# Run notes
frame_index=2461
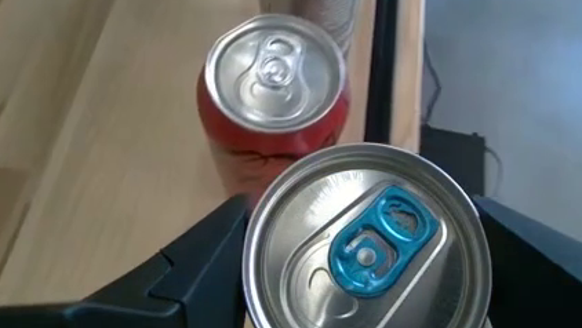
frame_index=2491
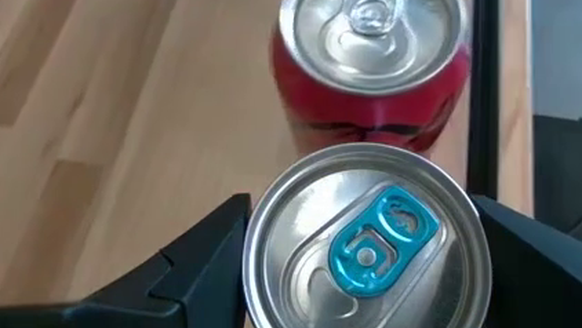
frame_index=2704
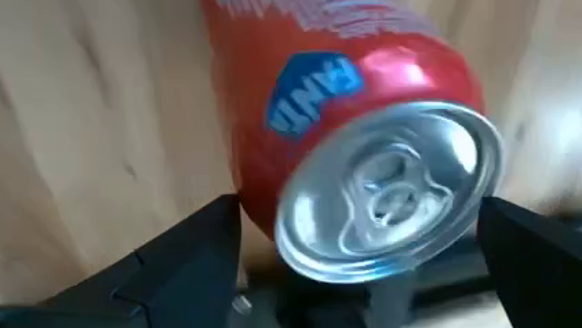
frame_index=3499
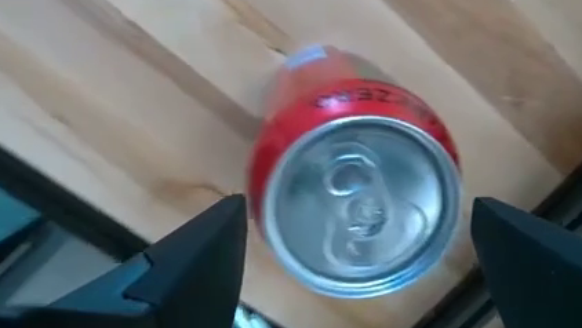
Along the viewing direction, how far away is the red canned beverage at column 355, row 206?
around 0.121 meters
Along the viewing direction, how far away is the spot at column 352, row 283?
around 0.129 meters
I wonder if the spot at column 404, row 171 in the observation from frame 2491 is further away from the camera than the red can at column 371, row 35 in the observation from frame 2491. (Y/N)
N
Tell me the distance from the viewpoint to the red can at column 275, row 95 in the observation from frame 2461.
around 0.176 meters
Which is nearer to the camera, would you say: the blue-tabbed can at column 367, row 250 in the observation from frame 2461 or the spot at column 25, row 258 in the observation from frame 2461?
the blue-tabbed can at column 367, row 250 in the observation from frame 2461
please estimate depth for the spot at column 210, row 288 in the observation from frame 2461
around 0.070 meters
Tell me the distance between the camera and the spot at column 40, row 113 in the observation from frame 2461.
around 0.359 meters
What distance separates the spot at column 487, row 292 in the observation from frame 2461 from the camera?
around 0.087 meters
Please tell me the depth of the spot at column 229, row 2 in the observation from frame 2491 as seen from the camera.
around 0.304 meters
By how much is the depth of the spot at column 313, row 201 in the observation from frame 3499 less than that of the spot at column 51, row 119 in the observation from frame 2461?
0.236 meters
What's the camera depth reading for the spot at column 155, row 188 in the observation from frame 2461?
around 0.293 meters
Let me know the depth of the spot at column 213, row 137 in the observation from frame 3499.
around 0.242 meters
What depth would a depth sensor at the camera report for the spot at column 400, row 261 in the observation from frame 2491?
around 0.093 meters
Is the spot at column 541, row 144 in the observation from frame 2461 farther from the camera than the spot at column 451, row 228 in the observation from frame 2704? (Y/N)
Y
